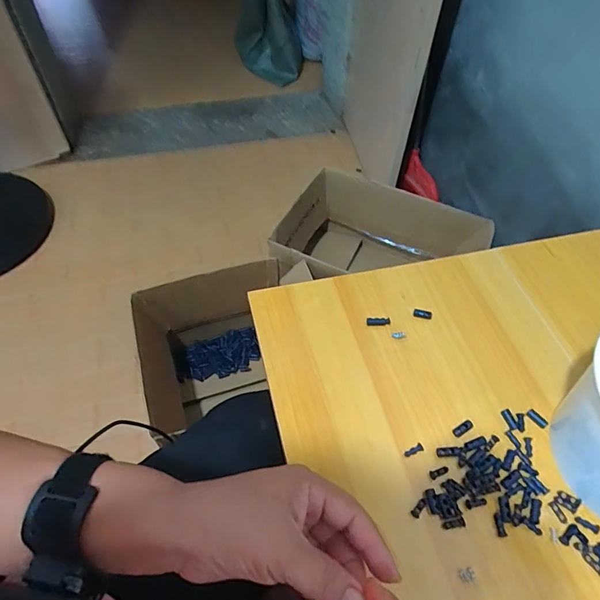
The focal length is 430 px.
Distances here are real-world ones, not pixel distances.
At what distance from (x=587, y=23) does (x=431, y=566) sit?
0.79 metres

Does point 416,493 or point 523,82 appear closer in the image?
point 416,493

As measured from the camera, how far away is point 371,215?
1.11 meters

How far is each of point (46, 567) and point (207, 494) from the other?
9.4 centimetres

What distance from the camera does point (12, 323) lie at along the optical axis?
97.7 centimetres

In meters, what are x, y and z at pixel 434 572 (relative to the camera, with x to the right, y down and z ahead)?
(0.099, 0.201, 0.316)

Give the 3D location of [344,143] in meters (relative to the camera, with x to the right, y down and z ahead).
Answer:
(0.155, -0.545, 1.490)

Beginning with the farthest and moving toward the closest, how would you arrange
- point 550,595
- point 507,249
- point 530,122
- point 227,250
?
point 227,250
point 530,122
point 507,249
point 550,595

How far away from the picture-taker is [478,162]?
0.97 m

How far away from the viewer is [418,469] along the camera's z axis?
35.6cm

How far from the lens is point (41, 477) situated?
255 mm

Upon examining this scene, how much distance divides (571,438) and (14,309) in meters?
1.11

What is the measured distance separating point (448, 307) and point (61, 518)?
37.5cm

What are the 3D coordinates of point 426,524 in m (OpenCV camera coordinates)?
(0.098, 0.175, 0.333)

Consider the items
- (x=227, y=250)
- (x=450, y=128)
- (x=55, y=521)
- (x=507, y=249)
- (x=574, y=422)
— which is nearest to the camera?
(x=55, y=521)

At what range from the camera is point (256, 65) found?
5.410 feet

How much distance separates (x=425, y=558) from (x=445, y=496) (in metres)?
0.05

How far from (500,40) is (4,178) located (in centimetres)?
126.0

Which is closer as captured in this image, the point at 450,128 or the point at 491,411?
the point at 491,411

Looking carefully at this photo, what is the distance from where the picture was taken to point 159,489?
0.823ft

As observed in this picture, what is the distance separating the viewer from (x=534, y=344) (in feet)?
1.43

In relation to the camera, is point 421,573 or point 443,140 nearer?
point 421,573

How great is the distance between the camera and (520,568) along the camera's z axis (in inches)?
12.55
